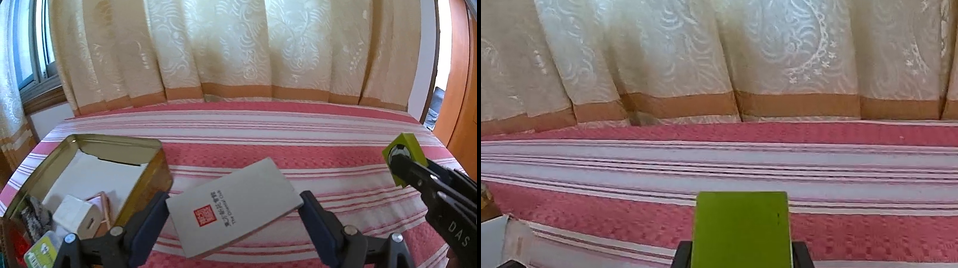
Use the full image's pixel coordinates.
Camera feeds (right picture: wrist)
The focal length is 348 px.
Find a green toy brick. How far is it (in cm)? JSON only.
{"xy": [741, 245], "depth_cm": 10.5}
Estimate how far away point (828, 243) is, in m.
0.23
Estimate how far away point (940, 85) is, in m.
0.36
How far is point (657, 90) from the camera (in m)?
0.43
